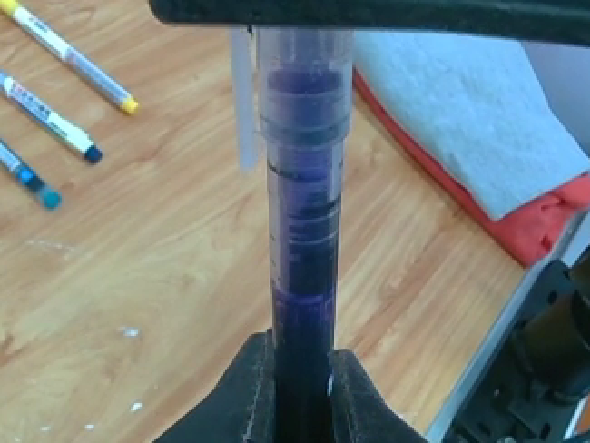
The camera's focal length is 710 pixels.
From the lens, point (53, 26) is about 490 mm away.
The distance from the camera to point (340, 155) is 88 mm.
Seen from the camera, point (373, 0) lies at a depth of 64 mm.
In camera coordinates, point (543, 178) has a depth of 567 mm.
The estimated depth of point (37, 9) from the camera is 493 mm.
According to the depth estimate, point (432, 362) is 467 mm from the camera.
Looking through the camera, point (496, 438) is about 443 mm away.
